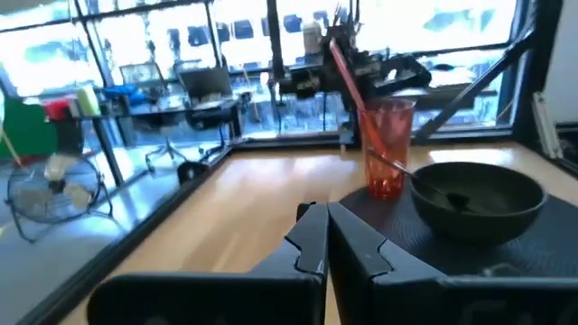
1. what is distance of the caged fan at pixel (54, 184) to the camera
About 184.1 cm.
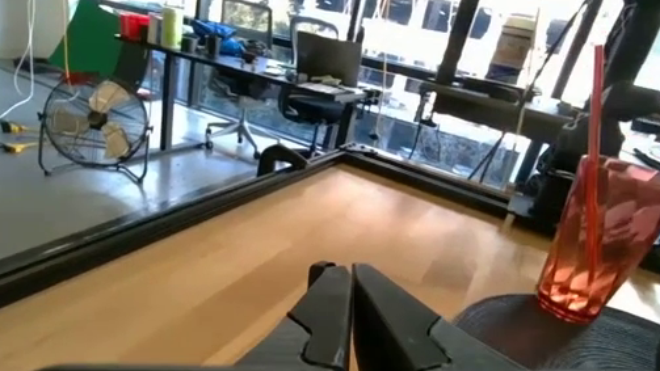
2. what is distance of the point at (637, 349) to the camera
About 43.0 cm.
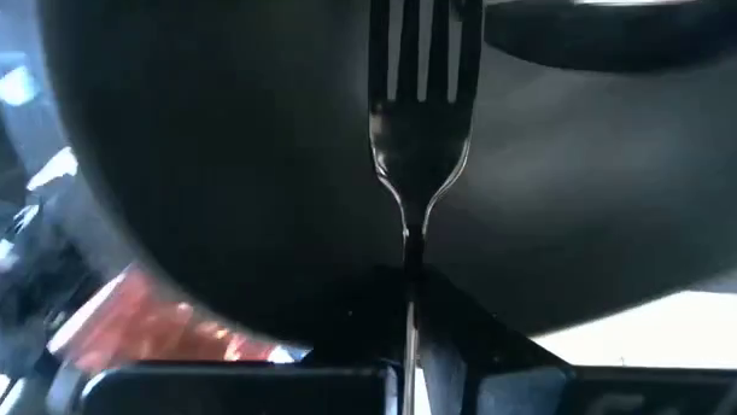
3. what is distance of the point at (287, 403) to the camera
About 3.6 cm.
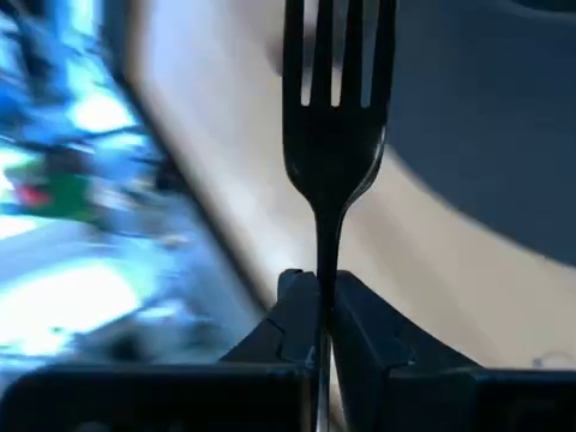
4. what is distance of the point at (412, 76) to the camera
About 23.5 cm.
